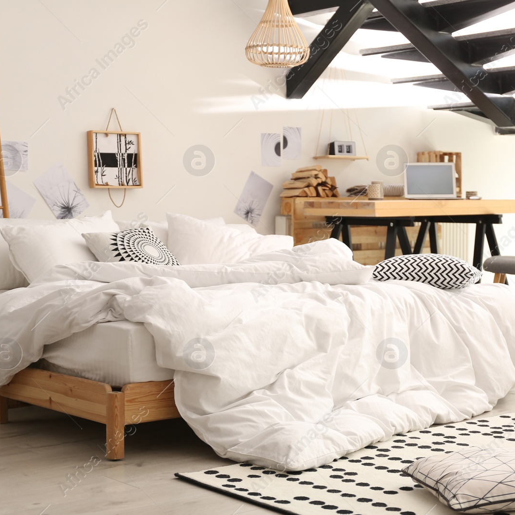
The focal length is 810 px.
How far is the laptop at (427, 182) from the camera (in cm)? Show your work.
Edge pixels: (404, 180), (455, 180)
Physical size ≈ 36.9 cm
Apparent size = 455 − 404 = 51 px
Distance from the camera = focal length × physical size ÷ apparent size = 810 × 36.9 ÷ 51 = 586.1 cm
